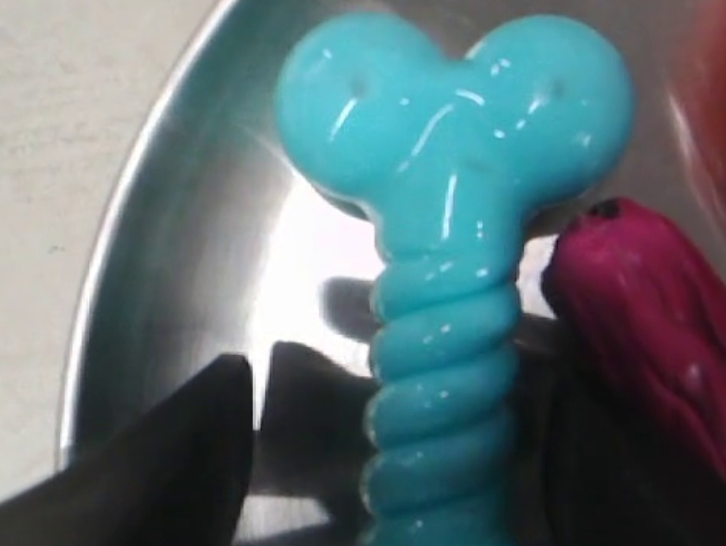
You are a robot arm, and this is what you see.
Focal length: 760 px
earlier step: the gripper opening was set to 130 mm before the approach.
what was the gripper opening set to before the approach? 130 mm
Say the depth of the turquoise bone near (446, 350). approx. 11.7 centimetres
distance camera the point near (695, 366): approx. 10.6 centimetres
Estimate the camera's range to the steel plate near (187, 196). approx. 13.4 centimetres
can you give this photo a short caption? toys on a shiny metal dish
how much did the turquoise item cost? can't tell the price from a photo
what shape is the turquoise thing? a bone with a twisted shaft
